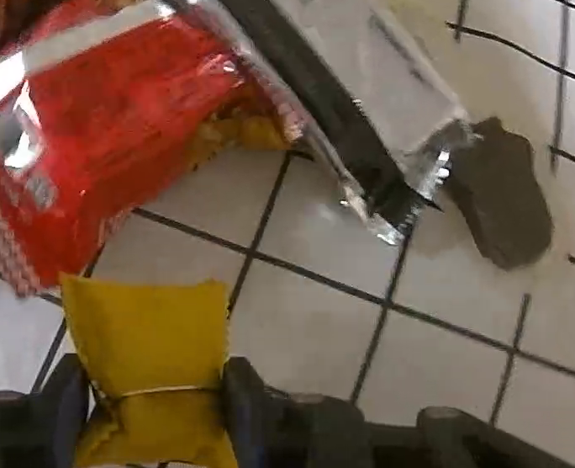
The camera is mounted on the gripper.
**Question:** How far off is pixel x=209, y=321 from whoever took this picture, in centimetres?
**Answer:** 13.9 cm.

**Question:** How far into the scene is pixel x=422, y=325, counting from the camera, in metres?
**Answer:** 0.198 m.

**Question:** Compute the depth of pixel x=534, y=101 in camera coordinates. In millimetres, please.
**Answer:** 226 mm.

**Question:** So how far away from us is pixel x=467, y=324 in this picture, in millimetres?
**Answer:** 199 mm.

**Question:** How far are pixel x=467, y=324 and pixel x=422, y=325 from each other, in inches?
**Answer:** 0.6 in.

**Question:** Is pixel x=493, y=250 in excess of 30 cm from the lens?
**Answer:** Nope.

